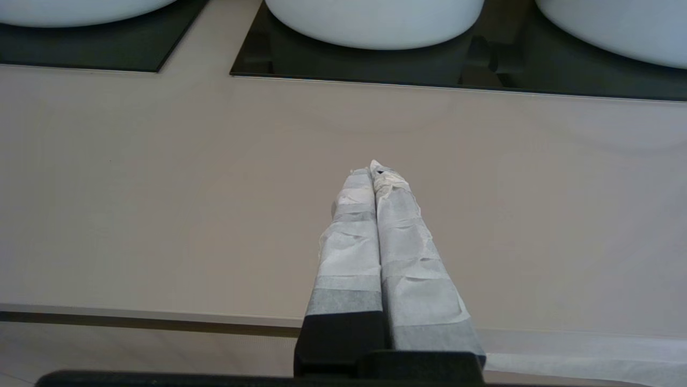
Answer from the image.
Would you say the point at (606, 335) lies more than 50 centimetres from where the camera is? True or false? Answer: False
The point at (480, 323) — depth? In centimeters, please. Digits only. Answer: 22.8
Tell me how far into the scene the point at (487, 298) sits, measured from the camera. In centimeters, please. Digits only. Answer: 23.8
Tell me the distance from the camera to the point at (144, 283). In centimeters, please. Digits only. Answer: 24.2
